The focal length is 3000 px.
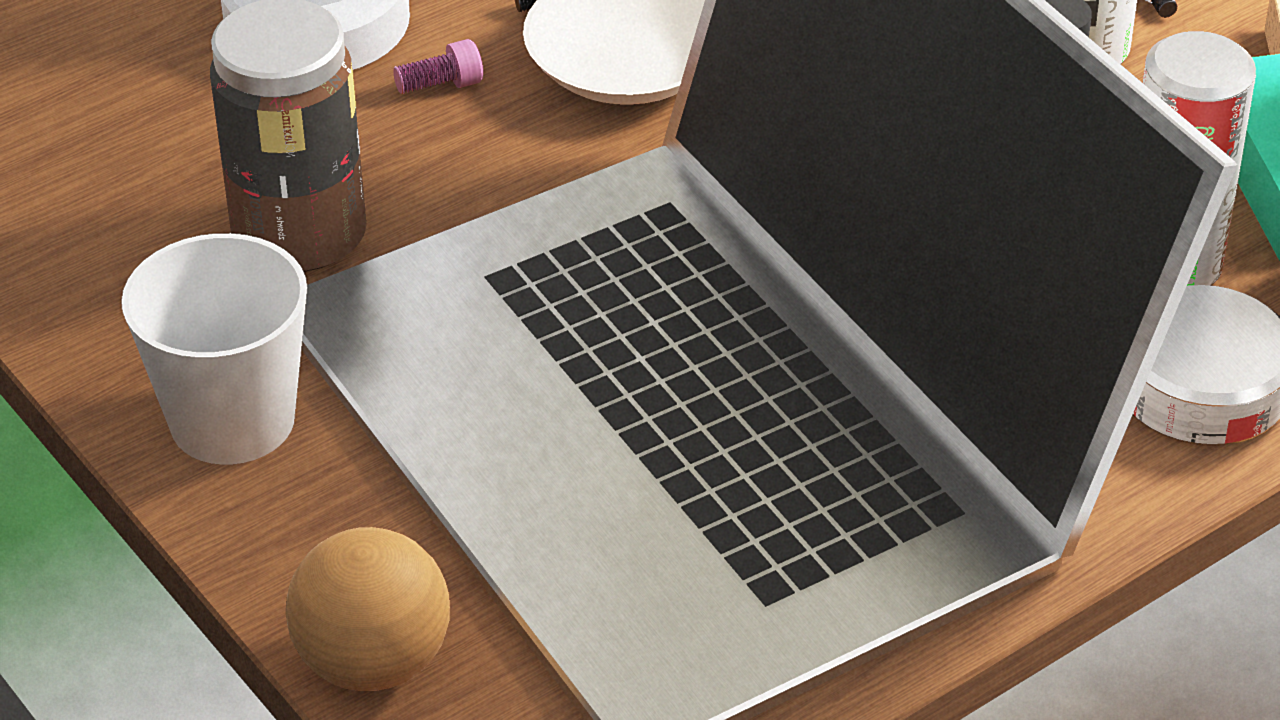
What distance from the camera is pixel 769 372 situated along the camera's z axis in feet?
4.821

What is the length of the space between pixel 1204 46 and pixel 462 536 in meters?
0.433

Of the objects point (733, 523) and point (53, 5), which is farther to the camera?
point (53, 5)

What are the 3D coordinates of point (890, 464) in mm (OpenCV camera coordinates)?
(119, 50, 1423)

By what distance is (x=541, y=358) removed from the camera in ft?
4.853

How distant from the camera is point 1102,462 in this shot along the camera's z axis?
1.352 m

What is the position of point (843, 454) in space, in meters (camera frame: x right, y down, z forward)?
(0.097, 0.045, 1.428)

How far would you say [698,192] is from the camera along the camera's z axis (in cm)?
157.1

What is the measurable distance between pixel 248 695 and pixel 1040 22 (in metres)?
1.108

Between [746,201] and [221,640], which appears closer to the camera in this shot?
[221,640]

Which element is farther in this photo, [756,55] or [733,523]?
[756,55]

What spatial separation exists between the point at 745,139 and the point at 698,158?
0.044 meters

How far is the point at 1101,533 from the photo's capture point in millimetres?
1407

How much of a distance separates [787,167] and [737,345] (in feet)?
0.321

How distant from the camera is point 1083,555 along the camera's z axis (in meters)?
1.397

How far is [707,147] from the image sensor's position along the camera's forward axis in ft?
5.140

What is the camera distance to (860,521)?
1396mm
